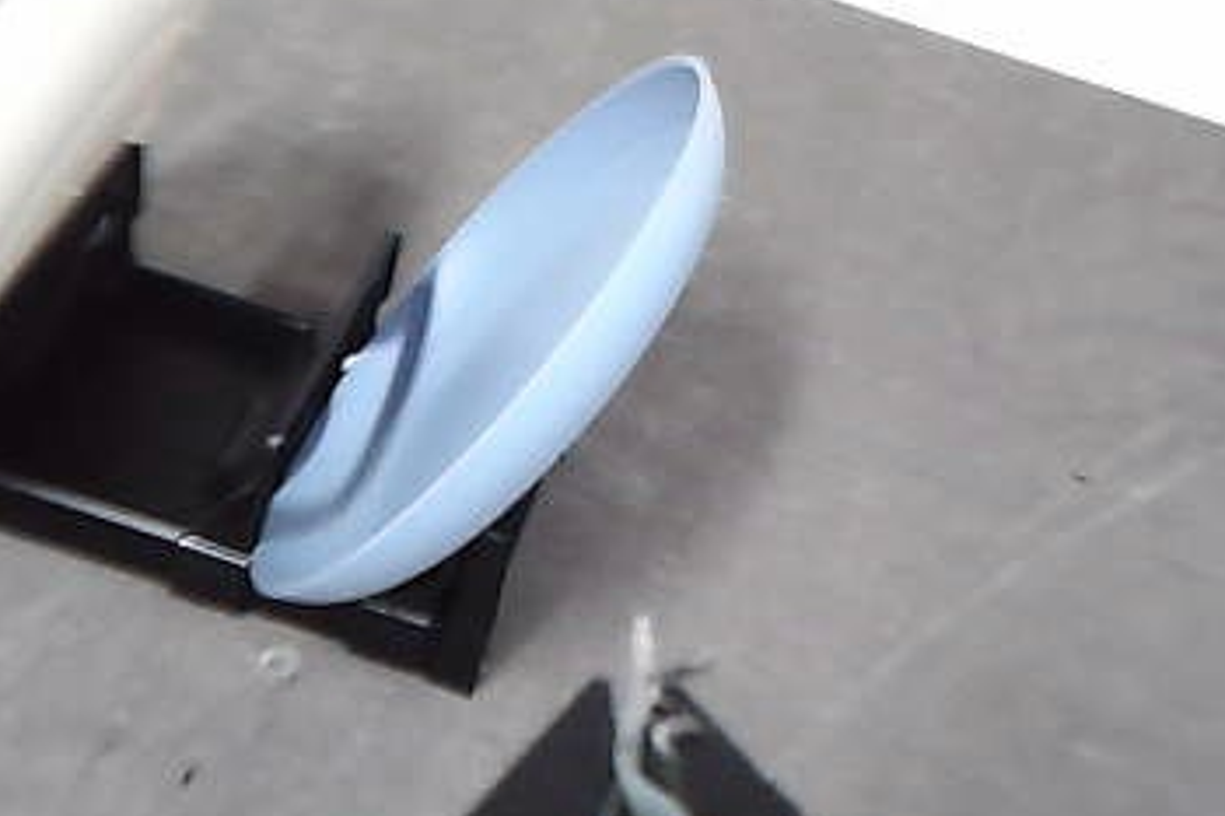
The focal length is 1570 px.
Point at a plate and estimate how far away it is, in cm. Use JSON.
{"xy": [418, 411], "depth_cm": 51.3}
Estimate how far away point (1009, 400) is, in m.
0.627
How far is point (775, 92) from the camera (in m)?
0.735
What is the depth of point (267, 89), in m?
0.660
